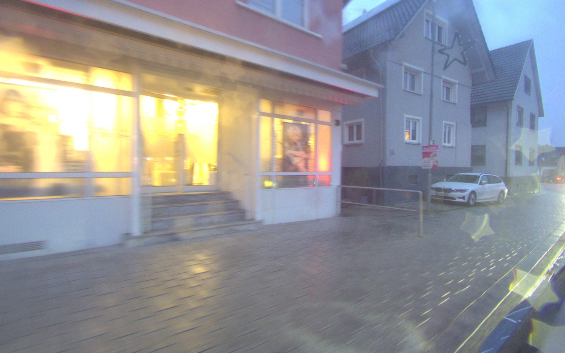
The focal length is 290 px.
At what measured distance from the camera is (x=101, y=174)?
479 centimetres

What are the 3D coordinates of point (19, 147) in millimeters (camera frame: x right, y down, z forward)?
(-3722, -356, 4199)

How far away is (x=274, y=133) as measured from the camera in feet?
22.8

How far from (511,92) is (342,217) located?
770 inches

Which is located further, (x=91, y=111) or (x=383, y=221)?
(x=383, y=221)

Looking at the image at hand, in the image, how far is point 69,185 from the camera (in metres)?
4.55

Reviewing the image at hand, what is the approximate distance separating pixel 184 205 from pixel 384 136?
9.94 m

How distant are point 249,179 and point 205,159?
4.26 feet

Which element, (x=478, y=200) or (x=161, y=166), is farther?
(x=478, y=200)

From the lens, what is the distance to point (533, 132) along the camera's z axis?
23.6m

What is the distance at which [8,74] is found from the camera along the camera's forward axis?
4062 mm

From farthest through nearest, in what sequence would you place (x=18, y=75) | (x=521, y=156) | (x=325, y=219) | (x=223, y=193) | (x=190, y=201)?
(x=521, y=156) → (x=325, y=219) → (x=223, y=193) → (x=190, y=201) → (x=18, y=75)

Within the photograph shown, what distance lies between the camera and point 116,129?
16.2ft

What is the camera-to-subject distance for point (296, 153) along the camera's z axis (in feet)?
24.5

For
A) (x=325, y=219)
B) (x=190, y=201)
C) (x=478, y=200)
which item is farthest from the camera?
(x=478, y=200)

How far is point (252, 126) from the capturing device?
656 centimetres

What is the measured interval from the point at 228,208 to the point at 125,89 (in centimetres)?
304

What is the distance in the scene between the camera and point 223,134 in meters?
7.18

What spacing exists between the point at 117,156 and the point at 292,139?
396cm

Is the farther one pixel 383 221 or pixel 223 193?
pixel 383 221

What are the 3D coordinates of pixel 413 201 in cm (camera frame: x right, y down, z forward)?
(620, 127, 1349)

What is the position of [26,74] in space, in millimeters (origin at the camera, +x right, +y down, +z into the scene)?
(-3595, -1352, 4156)

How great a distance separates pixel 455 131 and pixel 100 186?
17059 mm
